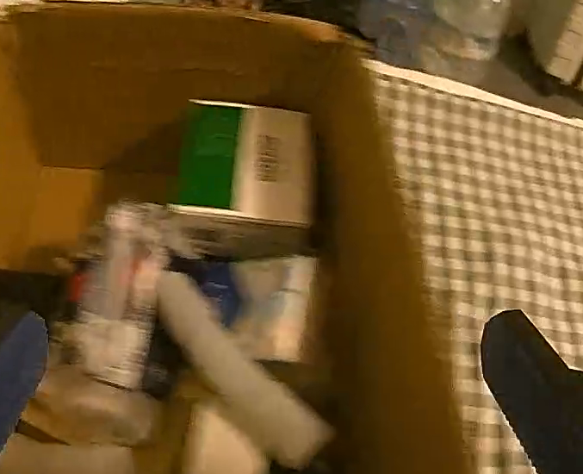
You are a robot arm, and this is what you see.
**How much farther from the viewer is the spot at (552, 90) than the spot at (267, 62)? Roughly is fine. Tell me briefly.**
Around 134 cm deeper.

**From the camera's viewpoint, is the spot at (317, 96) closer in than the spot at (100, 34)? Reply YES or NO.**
NO

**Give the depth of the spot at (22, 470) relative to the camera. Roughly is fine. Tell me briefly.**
Around 21 cm.

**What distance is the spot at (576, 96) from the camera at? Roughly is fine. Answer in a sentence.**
It's 165 cm away.

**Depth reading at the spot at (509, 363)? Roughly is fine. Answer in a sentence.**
It's roughly 10 cm from the lens.

